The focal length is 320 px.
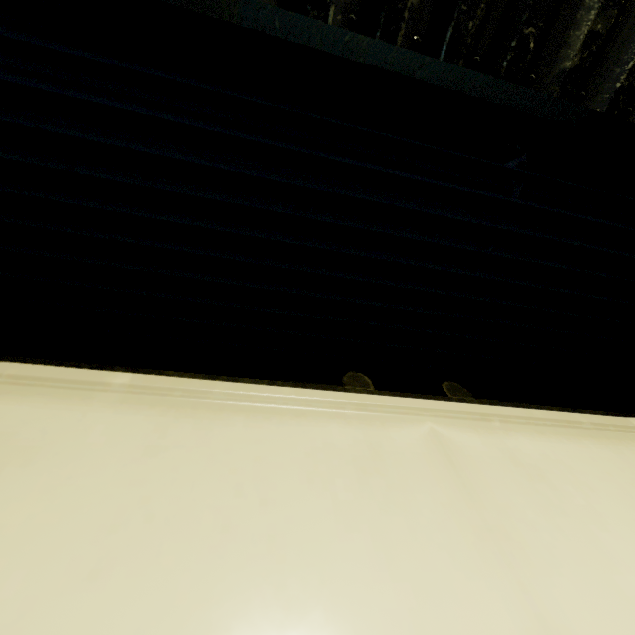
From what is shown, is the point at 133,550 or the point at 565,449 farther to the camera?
the point at 565,449

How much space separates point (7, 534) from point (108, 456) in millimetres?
156

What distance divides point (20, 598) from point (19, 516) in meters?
0.12

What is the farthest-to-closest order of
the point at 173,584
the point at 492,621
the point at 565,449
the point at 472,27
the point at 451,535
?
1. the point at 565,449
2. the point at 472,27
3. the point at 451,535
4. the point at 492,621
5. the point at 173,584

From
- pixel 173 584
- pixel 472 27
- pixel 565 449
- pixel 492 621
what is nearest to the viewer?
pixel 173 584

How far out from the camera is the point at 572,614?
1.71 ft

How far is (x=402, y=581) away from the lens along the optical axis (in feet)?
1.68

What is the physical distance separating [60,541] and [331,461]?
0.47 metres

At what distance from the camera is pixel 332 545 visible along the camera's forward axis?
54cm

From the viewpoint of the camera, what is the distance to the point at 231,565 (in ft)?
1.59

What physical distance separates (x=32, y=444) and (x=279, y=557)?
0.50m

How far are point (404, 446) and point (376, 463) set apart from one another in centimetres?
10

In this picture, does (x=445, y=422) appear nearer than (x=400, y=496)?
No

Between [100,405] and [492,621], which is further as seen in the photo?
[100,405]

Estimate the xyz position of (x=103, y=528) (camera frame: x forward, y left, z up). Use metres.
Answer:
(0.49, 0.33, -0.33)

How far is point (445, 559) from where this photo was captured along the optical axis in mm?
557

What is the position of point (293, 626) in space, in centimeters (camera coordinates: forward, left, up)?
(43, 3, -42)

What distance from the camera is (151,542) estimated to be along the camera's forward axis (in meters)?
0.49

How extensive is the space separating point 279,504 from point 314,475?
95 mm

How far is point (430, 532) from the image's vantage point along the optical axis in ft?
1.95

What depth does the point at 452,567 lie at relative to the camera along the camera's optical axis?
55 cm

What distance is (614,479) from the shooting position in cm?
82

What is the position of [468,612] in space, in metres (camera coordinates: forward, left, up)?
(0.49, -0.23, -0.46)
